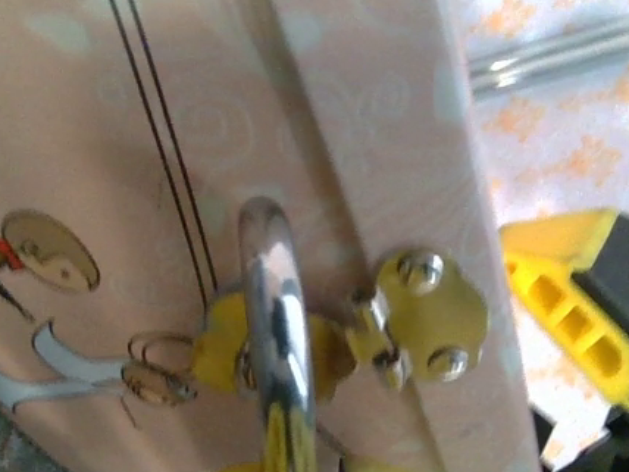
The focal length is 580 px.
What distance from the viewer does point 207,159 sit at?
0.226ft

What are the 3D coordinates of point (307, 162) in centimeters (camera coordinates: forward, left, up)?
(6.8, 0.1, 0.9)

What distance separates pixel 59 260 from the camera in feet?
0.257

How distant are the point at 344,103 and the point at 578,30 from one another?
2.217ft

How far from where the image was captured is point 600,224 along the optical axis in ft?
0.561

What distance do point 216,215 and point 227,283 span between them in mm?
11

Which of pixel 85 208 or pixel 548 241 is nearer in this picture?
pixel 85 208

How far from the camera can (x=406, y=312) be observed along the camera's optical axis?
79 mm

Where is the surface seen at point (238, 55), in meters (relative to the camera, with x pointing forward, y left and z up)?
(0.062, 0.008, 0.019)

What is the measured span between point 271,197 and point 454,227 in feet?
0.076

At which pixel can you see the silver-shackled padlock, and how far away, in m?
[282, 347], 0.064 m

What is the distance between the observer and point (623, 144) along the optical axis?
24.34 inches

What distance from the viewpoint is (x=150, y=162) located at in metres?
0.069

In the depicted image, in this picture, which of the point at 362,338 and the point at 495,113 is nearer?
the point at 362,338

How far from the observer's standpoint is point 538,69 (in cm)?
65.6

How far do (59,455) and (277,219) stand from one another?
7.1cm

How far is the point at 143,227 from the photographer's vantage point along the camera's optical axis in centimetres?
7.5

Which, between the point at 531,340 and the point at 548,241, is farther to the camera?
the point at 531,340
